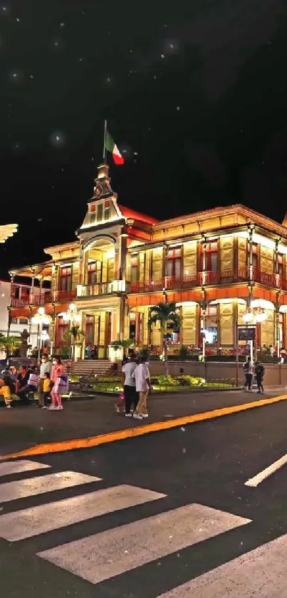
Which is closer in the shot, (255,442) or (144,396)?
(255,442)

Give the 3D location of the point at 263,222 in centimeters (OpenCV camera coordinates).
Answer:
(877, -559, 3684)

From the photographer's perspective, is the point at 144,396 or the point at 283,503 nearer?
the point at 283,503

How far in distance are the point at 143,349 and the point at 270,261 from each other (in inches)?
440

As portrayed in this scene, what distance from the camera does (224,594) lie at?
12.1 ft

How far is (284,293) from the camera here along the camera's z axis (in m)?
34.6

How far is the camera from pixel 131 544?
15.2 ft

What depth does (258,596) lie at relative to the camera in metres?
3.67

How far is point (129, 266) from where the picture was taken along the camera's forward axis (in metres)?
38.8

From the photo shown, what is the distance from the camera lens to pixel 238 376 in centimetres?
2794

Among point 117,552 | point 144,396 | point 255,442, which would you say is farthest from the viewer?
point 144,396

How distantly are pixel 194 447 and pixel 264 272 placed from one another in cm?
2571

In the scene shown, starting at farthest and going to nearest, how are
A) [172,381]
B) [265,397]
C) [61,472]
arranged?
[172,381]
[265,397]
[61,472]

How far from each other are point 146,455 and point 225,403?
913 centimetres

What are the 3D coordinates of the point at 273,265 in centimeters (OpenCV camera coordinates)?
(939, -242, 3641)

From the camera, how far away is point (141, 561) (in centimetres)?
426

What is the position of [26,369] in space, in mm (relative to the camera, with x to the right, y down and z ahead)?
(-4100, 2475, 17641)

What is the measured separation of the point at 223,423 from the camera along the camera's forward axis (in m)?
13.7

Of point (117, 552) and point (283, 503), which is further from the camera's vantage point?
point (283, 503)

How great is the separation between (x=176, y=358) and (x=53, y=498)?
85.6ft

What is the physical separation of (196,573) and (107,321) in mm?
37075

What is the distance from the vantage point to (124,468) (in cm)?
802

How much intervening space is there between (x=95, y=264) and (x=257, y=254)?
1439cm
